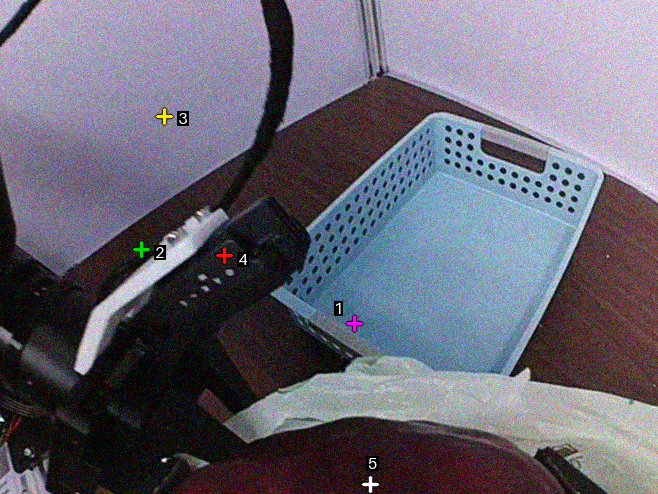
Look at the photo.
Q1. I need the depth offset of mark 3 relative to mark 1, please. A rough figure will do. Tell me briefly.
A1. 172 millimeters farther.

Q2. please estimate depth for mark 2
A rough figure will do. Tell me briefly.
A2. Approximately 531 millimeters.

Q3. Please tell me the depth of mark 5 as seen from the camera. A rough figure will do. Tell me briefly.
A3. It's 59 millimeters away.

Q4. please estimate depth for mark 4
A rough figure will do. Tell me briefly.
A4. It's about 125 millimeters away.

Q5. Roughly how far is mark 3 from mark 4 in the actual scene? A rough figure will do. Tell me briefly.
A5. Looks like 529 millimeters.

